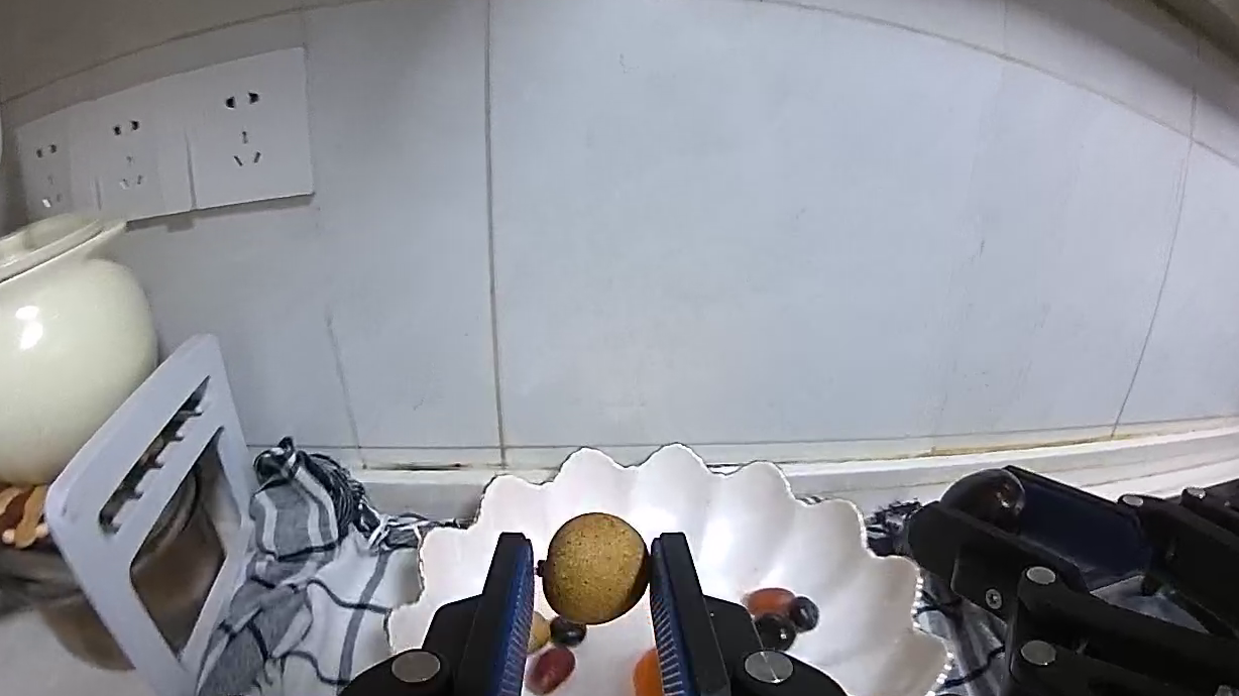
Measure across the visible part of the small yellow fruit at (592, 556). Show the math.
Physical span ≈ 2.2 cm
Opposite edges: (589, 514), (599, 623)
Apparent span = √((599 − 589)² + (623 − 514)²) = 109 px
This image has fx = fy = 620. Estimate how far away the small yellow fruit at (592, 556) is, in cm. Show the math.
Depth = focal length × physical span ÷ apparent span = 620 × 2.2 ÷ 109 = 12.5 cm
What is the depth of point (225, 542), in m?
0.369
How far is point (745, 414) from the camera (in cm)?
42.4
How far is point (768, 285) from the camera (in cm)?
37.7
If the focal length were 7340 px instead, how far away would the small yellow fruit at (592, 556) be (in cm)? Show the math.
Depth = focal length × physical span ÷ apparent span = 7340 × 2.2 ÷ 109 = 148.1 cm
